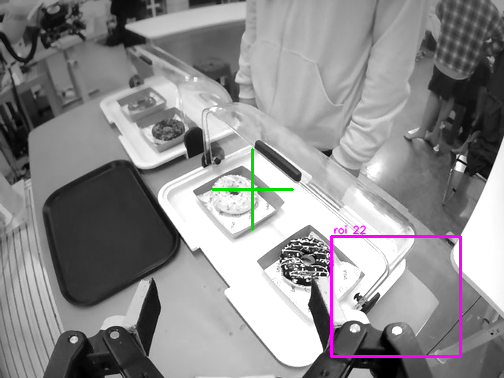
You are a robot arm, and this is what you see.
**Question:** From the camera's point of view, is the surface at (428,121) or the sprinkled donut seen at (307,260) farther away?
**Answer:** surface at (428,121)

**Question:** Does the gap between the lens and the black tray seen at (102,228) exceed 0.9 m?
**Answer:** no

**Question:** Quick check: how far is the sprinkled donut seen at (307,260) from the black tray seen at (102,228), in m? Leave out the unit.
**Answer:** 0.440

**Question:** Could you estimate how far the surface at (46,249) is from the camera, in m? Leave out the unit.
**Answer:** 0.545

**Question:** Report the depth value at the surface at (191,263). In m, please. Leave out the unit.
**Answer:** 0.529

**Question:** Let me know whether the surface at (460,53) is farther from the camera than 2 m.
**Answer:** no

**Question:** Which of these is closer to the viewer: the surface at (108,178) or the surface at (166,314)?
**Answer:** surface at (166,314)

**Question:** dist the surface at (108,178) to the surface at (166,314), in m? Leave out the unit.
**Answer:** 0.397

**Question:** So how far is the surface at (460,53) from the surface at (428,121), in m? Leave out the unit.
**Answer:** 0.673

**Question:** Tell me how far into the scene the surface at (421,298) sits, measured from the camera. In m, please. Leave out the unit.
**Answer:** 0.452

